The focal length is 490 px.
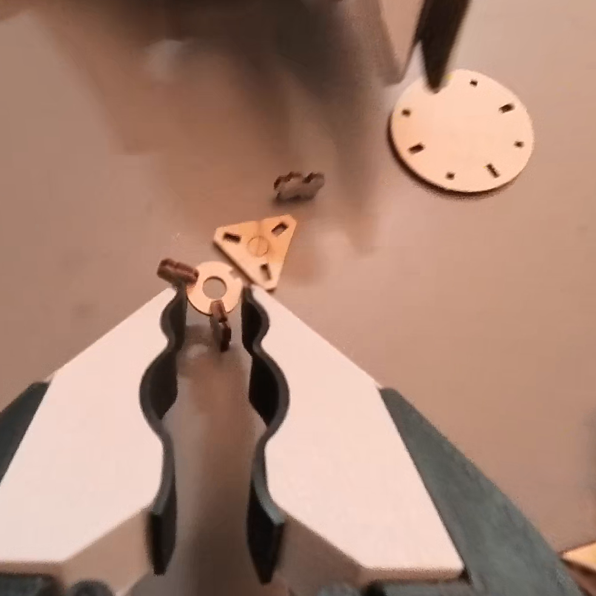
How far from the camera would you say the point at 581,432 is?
6.89 inches

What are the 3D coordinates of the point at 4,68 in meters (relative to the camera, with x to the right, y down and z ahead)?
(-0.119, -0.091, 0.184)

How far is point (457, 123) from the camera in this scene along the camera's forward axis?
0.672ft

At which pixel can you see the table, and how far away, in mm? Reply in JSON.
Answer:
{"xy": [75, 103], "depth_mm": 184}

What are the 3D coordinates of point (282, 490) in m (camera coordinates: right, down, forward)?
(-0.003, 0.029, 0.072)

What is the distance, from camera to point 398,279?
183 millimetres

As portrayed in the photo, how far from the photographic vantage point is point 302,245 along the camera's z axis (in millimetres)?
181

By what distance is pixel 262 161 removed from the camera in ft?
0.621

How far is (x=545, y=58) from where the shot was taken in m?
0.225

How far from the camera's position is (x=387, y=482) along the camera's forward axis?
0.250 feet

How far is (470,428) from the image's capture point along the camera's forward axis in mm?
169

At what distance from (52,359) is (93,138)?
87 mm
